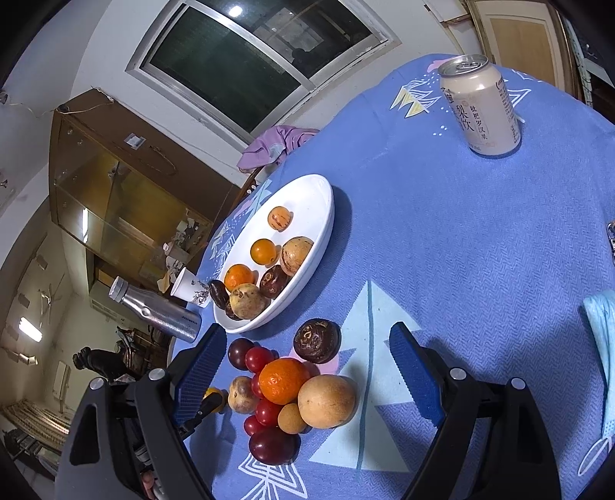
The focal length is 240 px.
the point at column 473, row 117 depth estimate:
135 mm.
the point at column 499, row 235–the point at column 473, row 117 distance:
103 mm.
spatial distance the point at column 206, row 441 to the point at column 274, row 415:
190 mm.
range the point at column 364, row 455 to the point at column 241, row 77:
1641 mm.
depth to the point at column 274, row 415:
179 mm.
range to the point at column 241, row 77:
1074 mm.
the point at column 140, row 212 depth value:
1311 mm.
